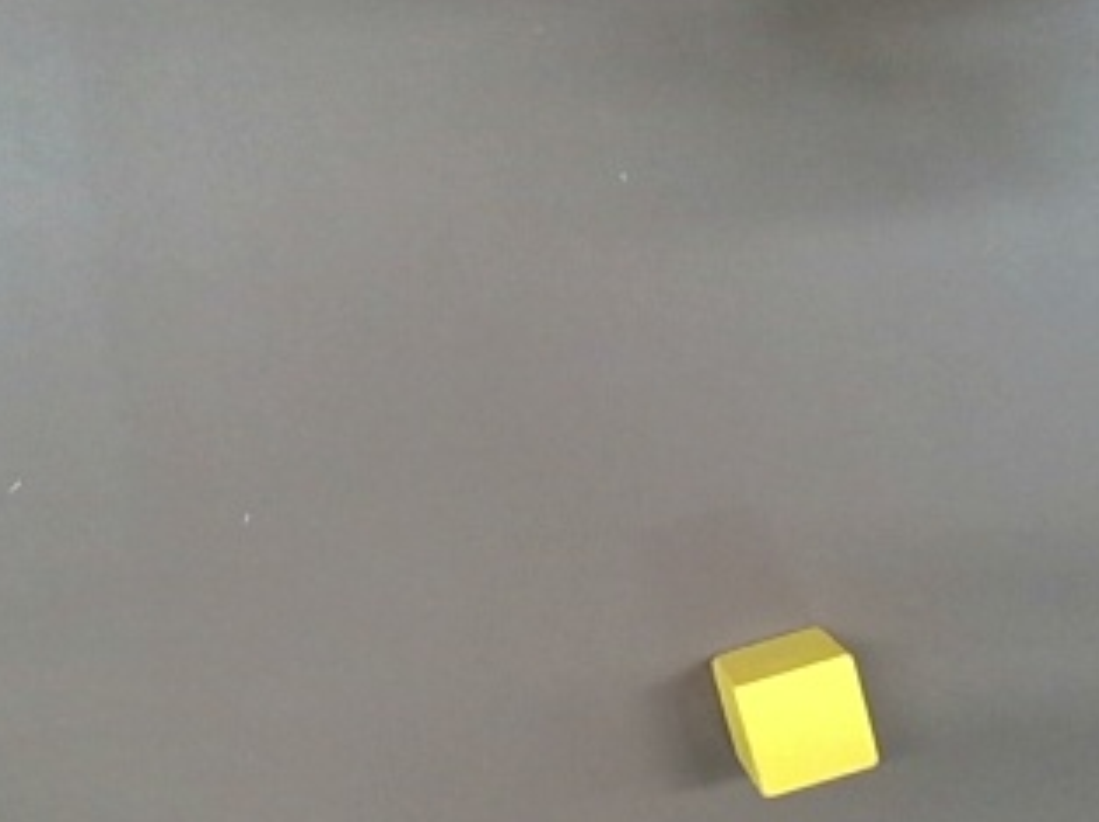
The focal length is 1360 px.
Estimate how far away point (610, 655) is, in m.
0.592
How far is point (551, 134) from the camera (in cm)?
54.9
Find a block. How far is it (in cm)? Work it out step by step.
Position in the image: (792, 718)
Opposite edges: (774, 636), (818, 784)
Size in pixels = √((818 − 774)² + (784 − 636)²) = 154 px
Real size ≈ 6.5 cm
Depth = focal length × real size / size in pixels = 1360 × 6.5 / 154 = 57.4 cm
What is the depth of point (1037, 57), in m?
0.542
